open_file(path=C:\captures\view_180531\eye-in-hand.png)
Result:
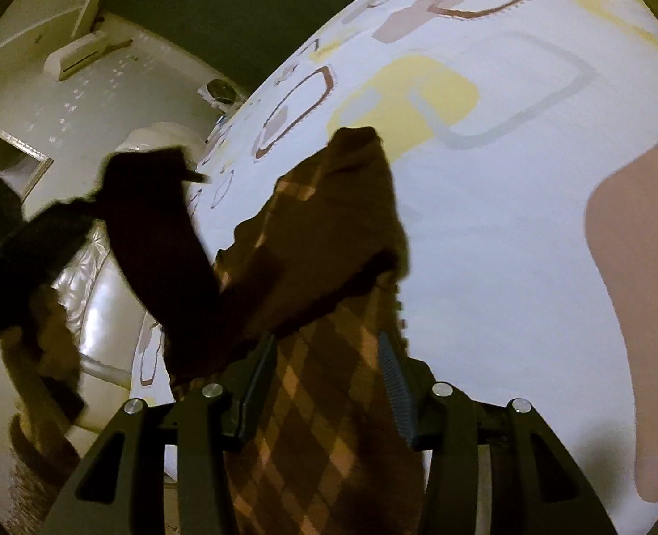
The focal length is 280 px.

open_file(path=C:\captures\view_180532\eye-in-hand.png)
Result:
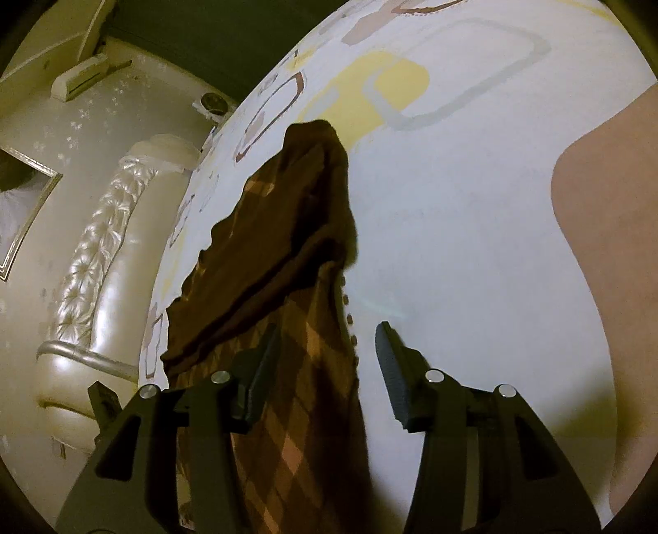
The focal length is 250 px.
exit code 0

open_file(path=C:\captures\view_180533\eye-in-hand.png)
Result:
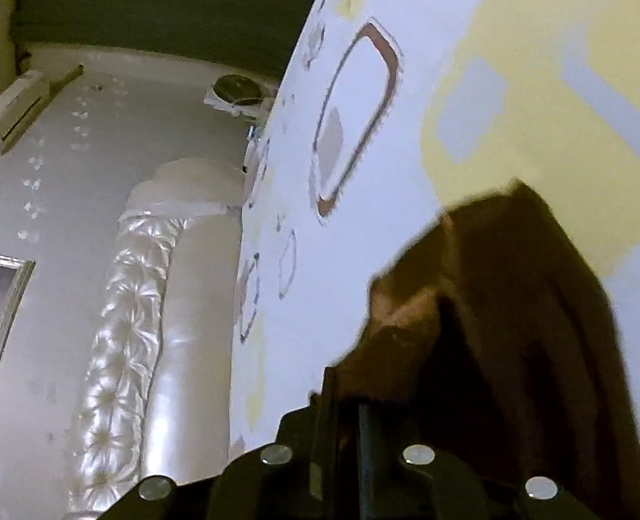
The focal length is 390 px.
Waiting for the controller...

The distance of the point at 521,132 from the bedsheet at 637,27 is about 88 millimetres.
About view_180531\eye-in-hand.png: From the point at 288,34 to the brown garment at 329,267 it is 2485 millimetres.
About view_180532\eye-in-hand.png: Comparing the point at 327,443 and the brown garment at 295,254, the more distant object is the brown garment at 295,254.
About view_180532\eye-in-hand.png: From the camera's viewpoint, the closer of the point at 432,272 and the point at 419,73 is the point at 432,272.
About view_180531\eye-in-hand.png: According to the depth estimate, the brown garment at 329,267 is 212 millimetres from the camera.
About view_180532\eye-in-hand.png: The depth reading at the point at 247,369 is 81 millimetres.
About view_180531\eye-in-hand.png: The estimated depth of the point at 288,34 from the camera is 1694 millimetres.
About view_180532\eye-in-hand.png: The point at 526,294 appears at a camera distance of 79 millimetres.
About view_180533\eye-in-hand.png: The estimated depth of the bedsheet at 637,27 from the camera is 102 millimetres.
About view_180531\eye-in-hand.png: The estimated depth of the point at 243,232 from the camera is 379 millimetres.
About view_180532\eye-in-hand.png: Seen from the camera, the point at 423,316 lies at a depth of 111 millimetres.
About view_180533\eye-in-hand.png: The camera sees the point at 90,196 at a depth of 1733 millimetres.
